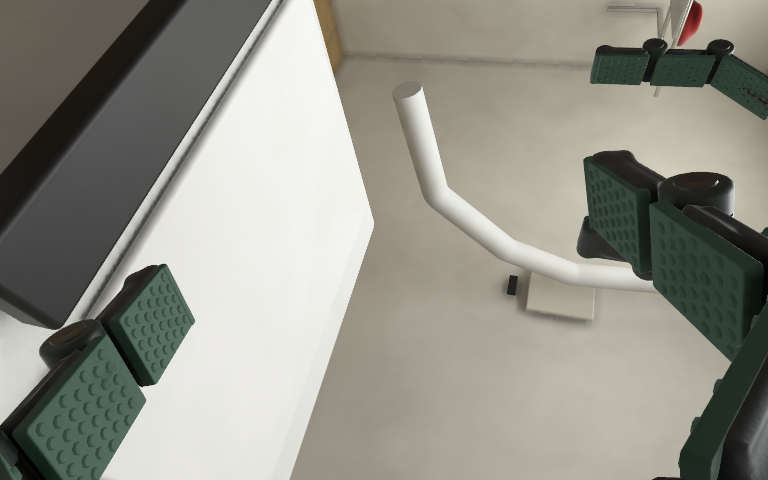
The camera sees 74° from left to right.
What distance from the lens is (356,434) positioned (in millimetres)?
1927

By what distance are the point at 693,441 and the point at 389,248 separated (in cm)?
231.3

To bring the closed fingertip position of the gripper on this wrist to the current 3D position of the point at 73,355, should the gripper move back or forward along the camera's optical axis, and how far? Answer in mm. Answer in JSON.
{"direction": "back", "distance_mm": 42}

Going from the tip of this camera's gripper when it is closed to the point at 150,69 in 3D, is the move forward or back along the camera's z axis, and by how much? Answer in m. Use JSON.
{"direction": "forward", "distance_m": 0.210}

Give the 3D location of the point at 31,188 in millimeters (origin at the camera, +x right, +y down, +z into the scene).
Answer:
(-210, -31, 306)

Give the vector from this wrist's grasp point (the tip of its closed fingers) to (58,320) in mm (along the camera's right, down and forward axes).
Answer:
(-209, 51, 163)

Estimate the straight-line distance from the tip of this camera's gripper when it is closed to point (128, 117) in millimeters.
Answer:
281

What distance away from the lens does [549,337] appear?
2.028 m

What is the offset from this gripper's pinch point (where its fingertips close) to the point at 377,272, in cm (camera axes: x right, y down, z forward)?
(-2.7, 14.5, 214.4)

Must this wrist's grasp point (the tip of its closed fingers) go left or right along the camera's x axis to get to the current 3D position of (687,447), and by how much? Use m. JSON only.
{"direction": "right", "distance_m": 0.041}

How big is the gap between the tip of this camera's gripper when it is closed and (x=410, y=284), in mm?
2097

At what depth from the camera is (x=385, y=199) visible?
2.546 metres

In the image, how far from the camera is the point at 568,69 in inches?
113.44

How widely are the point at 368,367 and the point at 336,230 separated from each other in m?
1.285

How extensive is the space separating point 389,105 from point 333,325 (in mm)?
2153

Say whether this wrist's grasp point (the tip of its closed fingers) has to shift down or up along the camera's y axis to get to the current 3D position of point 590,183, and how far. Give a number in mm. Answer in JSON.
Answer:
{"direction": "up", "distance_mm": 19}

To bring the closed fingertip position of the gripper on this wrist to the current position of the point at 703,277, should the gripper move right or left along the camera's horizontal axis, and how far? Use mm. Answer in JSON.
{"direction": "right", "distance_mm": 68}

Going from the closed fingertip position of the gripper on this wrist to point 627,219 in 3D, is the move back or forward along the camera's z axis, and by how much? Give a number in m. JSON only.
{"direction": "back", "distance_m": 0.035}

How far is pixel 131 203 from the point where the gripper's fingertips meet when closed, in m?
0.282

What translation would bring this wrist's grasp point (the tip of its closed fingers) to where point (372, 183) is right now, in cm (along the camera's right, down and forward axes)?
(-5.6, -29.0, 244.7)
